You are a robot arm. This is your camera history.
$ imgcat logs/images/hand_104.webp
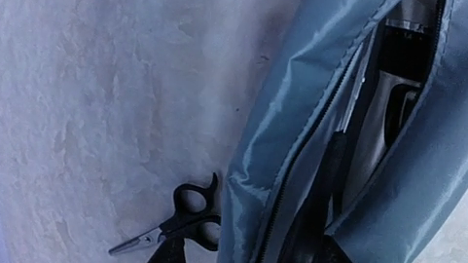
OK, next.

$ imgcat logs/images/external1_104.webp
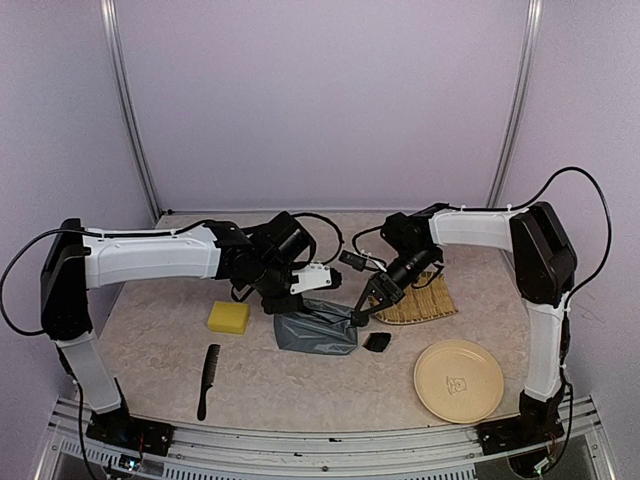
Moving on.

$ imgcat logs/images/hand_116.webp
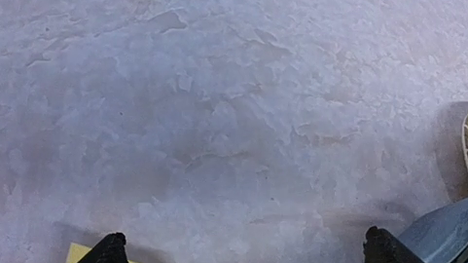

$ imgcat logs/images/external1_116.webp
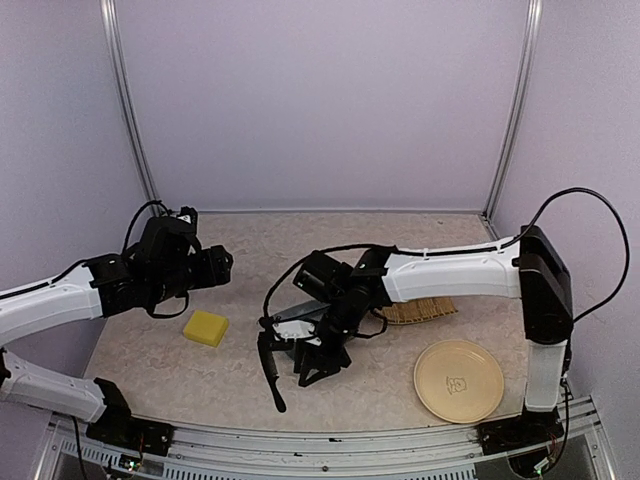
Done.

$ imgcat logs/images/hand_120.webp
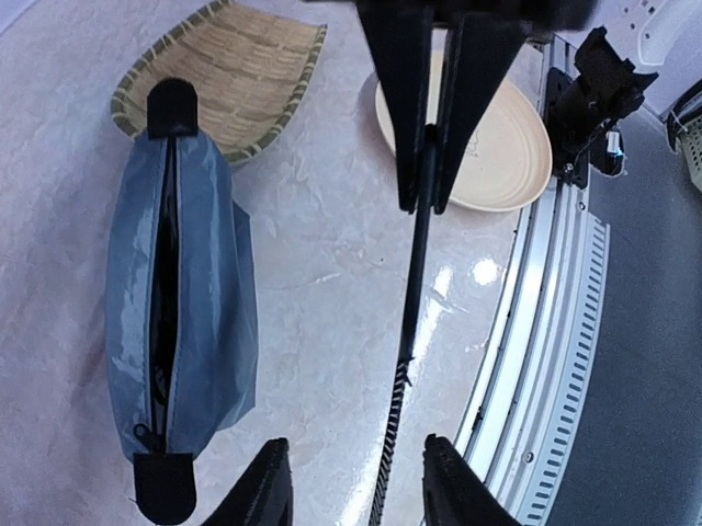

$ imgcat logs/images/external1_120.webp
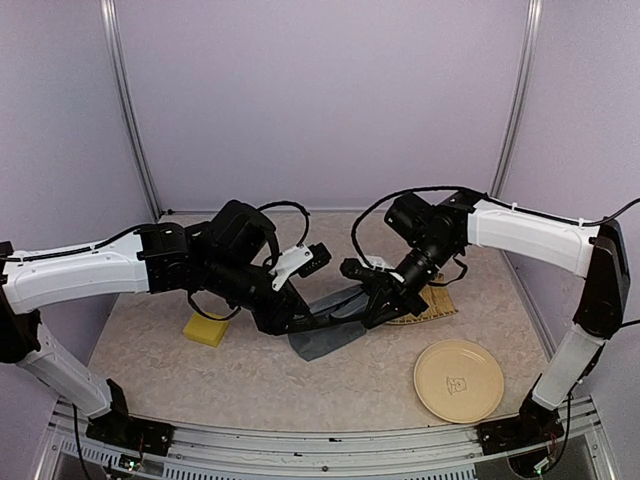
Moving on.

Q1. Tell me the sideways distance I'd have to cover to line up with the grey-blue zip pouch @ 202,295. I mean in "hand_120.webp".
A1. 8 centimetres to the left.

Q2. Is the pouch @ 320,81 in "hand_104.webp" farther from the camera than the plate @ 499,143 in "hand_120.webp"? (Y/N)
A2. N.

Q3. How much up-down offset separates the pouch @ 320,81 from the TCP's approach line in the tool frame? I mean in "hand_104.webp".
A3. 4 centimetres up.

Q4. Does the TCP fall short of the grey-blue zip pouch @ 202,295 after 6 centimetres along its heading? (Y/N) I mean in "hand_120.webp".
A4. Y.

